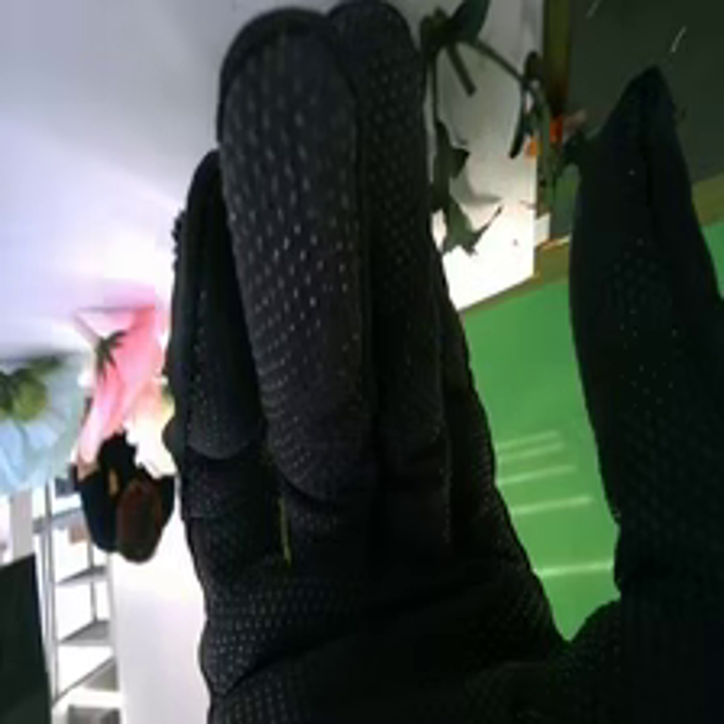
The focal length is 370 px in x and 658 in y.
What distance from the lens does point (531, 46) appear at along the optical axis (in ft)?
0.298

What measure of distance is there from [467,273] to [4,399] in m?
0.259

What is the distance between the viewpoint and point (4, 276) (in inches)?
4.85

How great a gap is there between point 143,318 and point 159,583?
3383mm

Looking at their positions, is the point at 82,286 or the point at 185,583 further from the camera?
the point at 185,583

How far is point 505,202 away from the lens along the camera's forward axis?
159 millimetres

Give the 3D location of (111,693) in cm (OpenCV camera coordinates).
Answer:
(-268.2, 197.9, 381.8)

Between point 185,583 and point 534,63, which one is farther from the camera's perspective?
point 185,583

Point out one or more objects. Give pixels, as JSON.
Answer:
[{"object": "leafy stem", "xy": [463, 227]}]

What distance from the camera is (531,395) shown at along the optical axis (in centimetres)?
111.6

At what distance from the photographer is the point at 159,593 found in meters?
2.971

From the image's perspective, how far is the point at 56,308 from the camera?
0.150 metres

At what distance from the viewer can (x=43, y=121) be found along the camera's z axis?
0.256ft

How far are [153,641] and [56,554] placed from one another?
6.824 feet

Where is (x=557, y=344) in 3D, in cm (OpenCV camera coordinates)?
(57.7, -2.7, 109.5)

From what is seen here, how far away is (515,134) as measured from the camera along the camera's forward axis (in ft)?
0.390

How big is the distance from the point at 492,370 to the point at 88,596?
4.895 metres
